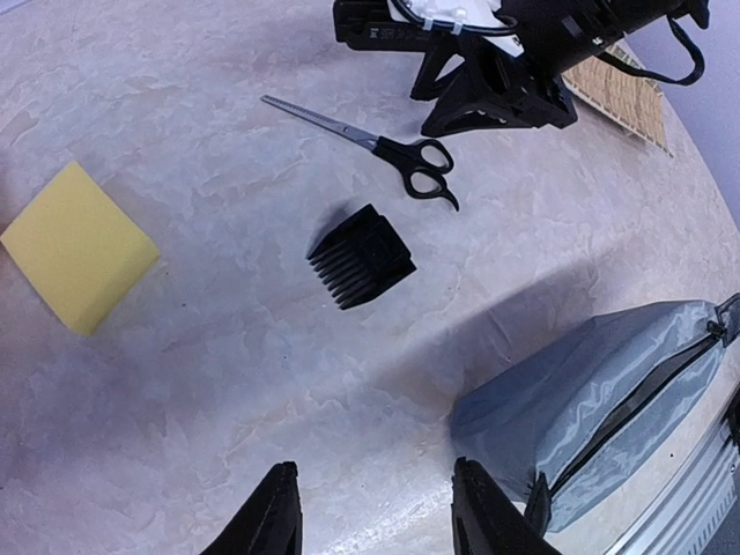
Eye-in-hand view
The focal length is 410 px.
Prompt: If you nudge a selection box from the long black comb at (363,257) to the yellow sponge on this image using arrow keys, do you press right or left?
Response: left

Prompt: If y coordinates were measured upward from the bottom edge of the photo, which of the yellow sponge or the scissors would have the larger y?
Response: the scissors

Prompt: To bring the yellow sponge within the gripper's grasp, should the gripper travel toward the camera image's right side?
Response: no

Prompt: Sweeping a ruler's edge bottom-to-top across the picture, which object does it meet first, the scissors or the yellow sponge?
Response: the yellow sponge

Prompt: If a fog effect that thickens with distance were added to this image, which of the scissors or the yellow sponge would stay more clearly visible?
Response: the yellow sponge

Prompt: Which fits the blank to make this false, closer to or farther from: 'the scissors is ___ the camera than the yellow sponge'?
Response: closer to

